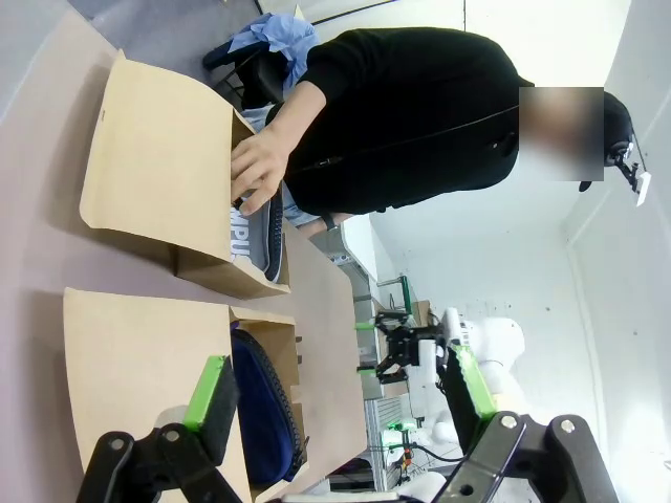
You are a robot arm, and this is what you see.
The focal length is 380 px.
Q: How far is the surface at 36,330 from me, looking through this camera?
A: I'd say 9.8in.
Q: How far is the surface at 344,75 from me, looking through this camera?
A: I'd say 24.5in.
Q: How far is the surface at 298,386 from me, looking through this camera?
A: I'd say 22.5in.
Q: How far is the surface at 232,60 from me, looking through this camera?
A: I'd say 80.6in.
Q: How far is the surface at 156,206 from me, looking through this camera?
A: I'd say 14.0in.
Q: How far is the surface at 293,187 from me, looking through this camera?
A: I'd say 36.1in.
